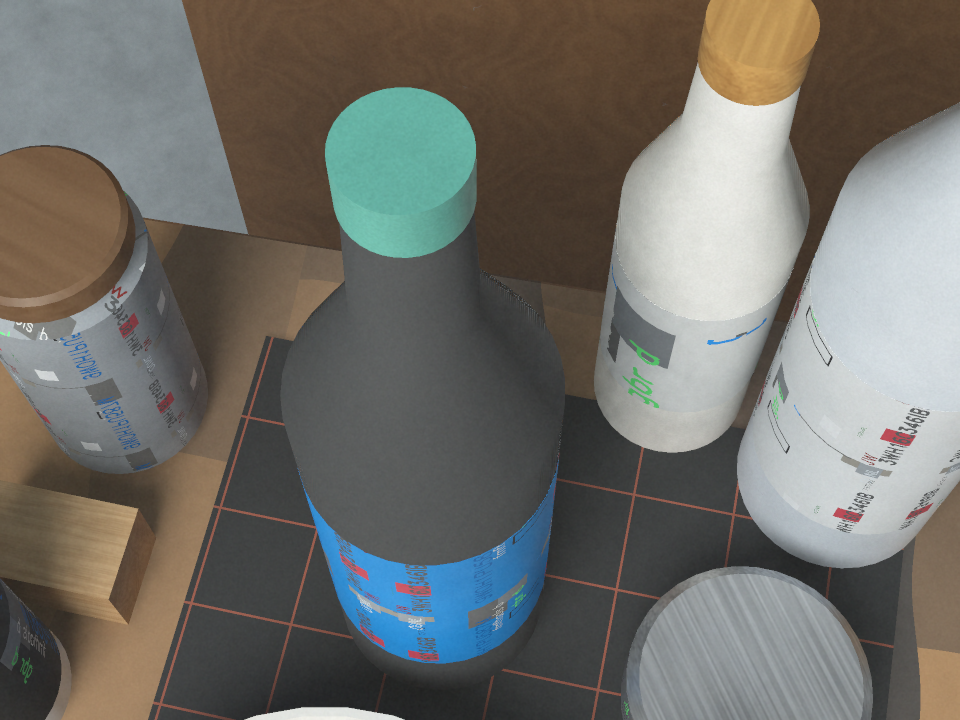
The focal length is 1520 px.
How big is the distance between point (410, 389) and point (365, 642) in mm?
202

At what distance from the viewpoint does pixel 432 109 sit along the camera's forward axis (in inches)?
12.05

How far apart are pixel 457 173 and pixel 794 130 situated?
0.786 metres

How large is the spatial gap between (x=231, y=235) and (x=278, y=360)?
0.063m

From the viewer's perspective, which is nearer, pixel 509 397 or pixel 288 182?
pixel 509 397

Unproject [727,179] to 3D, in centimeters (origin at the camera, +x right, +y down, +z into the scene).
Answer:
(7.2, -5.2, 44.3)

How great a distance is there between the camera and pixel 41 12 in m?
1.690

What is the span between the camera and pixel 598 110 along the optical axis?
1066 mm

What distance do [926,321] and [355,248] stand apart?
0.170 meters

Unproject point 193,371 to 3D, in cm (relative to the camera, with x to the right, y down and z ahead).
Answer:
(-10.8, 0.4, 57.5)

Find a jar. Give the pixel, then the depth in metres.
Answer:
(92, 315), 0.484 metres

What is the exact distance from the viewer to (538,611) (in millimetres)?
555

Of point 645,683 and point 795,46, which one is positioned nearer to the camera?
point 795,46

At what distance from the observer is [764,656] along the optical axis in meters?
0.528

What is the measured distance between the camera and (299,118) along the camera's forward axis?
3.760ft

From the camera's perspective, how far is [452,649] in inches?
19.95

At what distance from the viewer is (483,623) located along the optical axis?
48.9cm

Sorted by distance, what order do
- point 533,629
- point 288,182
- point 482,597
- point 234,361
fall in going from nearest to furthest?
1. point 482,597
2. point 533,629
3. point 234,361
4. point 288,182
